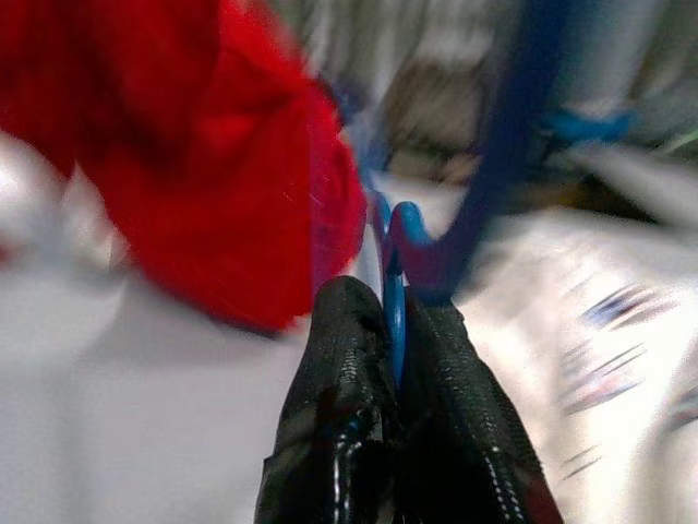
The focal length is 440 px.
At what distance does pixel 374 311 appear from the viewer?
8.0cm

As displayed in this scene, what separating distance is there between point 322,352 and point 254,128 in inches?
8.77

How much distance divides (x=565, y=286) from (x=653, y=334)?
63 millimetres

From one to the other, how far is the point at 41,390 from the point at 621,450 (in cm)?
30.4

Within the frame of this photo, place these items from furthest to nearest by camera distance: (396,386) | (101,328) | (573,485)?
(101,328) → (573,485) → (396,386)

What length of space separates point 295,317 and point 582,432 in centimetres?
18.3

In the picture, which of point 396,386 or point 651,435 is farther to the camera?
point 651,435

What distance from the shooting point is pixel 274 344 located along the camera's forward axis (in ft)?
0.990

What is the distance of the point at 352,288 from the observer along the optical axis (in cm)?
8.3

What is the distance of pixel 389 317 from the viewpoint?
80 millimetres

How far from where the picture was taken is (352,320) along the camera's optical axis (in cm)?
7.3

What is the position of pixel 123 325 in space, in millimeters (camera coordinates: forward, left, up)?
(297, 150, -47)

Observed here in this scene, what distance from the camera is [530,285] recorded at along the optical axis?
340mm

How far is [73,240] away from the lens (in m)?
0.356

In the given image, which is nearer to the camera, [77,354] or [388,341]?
[388,341]

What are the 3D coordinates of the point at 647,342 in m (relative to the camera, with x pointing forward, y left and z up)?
(0.284, -0.192, -0.055)

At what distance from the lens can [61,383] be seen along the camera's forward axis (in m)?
0.250

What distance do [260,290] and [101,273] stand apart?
0.141m

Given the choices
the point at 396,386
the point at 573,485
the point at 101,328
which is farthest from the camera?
the point at 101,328

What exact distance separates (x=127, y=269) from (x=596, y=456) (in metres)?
0.337

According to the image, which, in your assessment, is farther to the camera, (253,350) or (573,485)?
(253,350)

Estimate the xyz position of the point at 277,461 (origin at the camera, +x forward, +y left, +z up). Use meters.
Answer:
(0.060, 0.010, -0.028)

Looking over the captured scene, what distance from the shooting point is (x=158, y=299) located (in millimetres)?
326
